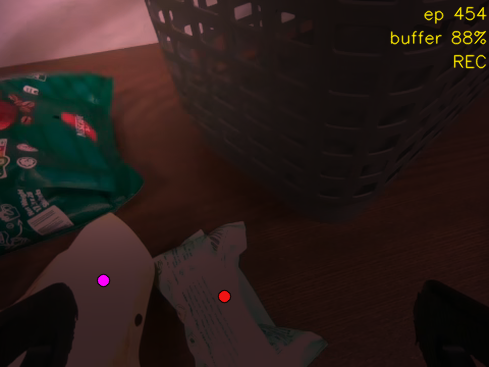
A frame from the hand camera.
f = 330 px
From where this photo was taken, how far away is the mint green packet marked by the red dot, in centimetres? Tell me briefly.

Roughly 19.3 cm.

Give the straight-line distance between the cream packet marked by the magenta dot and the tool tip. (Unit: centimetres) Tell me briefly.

About 15.3 cm.

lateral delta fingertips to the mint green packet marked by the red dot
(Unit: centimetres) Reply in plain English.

For the mint green packet marked by the red dot: 1.8 cm left.

